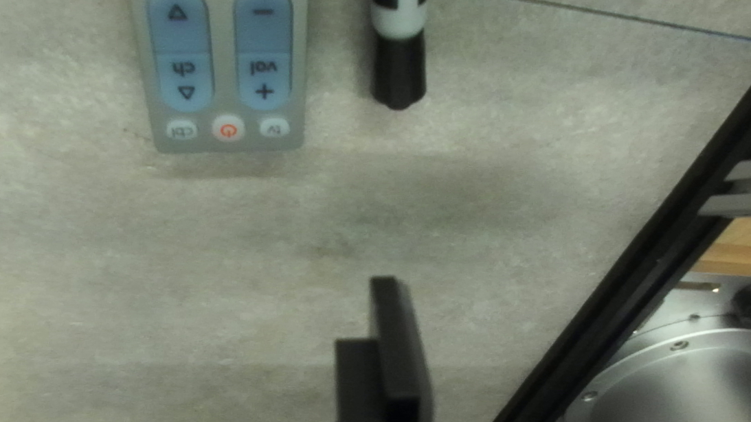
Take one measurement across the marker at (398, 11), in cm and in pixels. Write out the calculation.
Actual size: about 1.6 cm
Opposite edges: (370, 11), (425, 11)
Size in the image = 425 - 370 = 55 px
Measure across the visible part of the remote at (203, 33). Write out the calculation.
Actual size: about 4.6 cm
Opposite edges: (135, 33), (306, 33)
Size in the image = 306 - 135 = 171 px
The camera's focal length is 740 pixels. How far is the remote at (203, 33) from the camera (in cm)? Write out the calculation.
Depth = focal length * actual size / size in the image = 740 * 4.6 / 171 = 19.9 cm
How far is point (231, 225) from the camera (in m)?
0.289
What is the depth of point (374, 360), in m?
0.130
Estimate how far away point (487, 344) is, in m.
0.376
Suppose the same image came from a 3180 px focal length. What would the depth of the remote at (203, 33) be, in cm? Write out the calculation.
Depth = focal length * actual size / size in the image = 3180 * 4.6 / 171 = 85.5 cm
